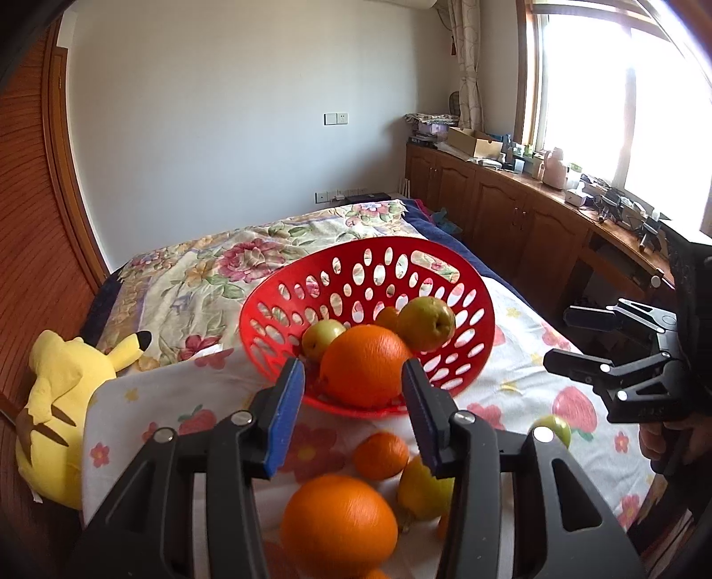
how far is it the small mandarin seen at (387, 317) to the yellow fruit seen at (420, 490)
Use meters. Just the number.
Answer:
0.18
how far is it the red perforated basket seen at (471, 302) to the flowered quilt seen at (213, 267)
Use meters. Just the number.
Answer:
0.94
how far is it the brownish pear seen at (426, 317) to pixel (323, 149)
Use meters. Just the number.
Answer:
1.84
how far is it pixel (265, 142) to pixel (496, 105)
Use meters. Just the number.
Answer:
1.63
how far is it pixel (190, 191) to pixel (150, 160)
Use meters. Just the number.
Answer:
0.39
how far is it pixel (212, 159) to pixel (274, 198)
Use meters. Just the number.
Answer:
0.55
